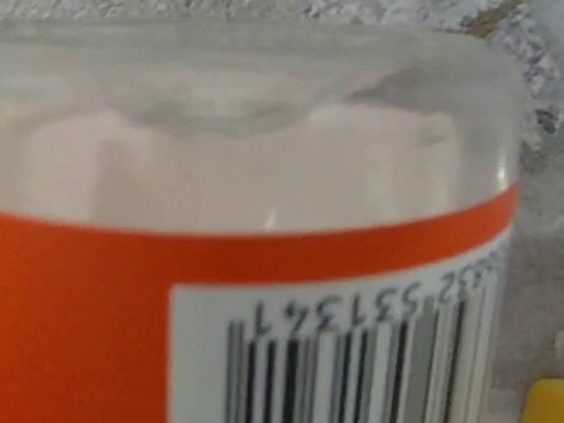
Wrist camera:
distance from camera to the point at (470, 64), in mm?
91 millimetres

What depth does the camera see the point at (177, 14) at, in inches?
4.0 inches

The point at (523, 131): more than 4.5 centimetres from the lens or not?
yes

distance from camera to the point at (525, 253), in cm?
9.7 centimetres

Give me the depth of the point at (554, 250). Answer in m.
0.096 metres

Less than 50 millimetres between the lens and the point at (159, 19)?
no

